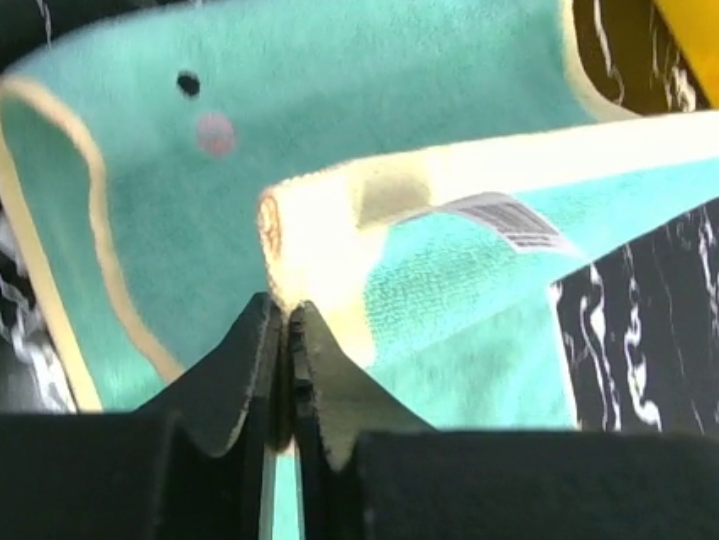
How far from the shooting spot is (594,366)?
0.406 metres

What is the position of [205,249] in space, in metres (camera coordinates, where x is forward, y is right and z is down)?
(0.214, -0.051, -0.007)

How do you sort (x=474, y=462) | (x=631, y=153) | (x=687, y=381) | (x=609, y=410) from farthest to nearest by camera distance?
(x=687, y=381), (x=609, y=410), (x=631, y=153), (x=474, y=462)

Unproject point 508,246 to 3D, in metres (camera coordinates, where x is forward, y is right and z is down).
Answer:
(0.188, 0.041, -0.007)

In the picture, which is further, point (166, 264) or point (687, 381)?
point (687, 381)

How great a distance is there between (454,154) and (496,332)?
0.168m

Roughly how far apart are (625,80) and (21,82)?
363 mm

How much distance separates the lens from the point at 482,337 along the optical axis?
32.7 cm

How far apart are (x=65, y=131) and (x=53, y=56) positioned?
27mm

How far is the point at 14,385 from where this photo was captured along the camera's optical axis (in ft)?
0.636

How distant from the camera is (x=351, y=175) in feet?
0.513

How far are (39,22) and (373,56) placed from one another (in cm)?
13.3

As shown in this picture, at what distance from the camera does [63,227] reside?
19.6 centimetres

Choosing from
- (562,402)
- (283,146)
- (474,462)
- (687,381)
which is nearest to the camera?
(474,462)

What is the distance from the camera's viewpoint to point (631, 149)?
0.220 m

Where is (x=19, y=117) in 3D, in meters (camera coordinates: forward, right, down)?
(0.187, -0.102, -0.046)

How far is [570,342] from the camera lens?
38.9 centimetres

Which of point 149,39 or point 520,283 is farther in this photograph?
point 149,39

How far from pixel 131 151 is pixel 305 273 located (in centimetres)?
9.8

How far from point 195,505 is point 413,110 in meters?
0.259

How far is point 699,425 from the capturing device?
1.633 feet

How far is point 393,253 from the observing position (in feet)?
0.541

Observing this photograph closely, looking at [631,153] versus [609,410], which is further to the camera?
[609,410]
